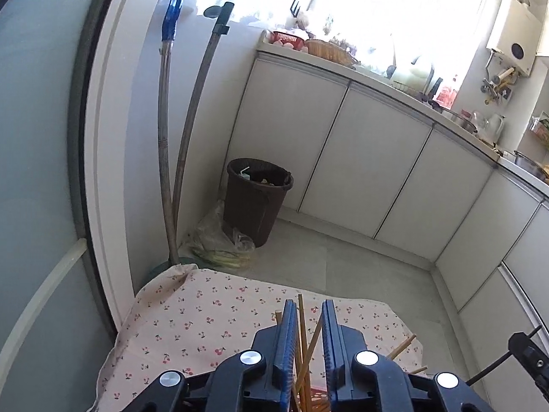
Planning a pinch grasp on the dark bin at 253,203: how wide is it, in cm? Just the number.
=> 21.6
Report the depth value at the cherry-print cloth at 192,318. I need it in cm. Just the number.
=> 42.0
Depth to the plastic bag at 208,244, please. I need it in cm. Just the number.
=> 92.0
How far off is the dark bin at 253,203 from whoever took this picture, in cm? Just the number.
=> 90.7
